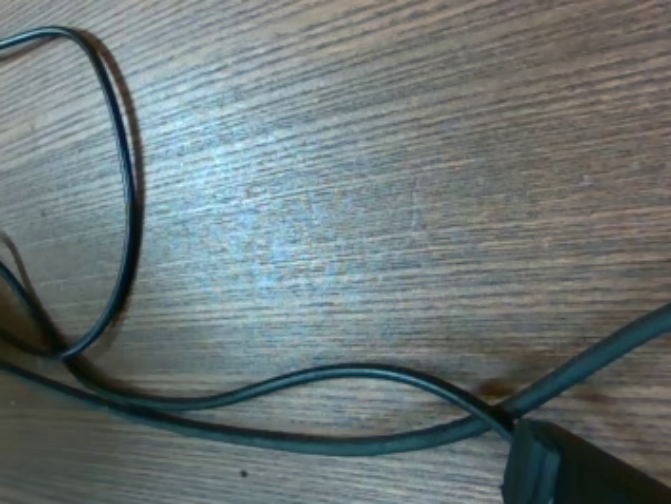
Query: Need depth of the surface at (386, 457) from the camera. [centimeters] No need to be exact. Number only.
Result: 15
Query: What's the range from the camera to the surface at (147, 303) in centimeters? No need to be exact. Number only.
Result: 19
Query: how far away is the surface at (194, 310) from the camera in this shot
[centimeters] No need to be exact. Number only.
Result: 18
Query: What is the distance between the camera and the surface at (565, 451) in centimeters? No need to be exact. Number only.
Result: 9
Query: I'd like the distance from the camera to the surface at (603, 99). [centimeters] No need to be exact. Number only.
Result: 13
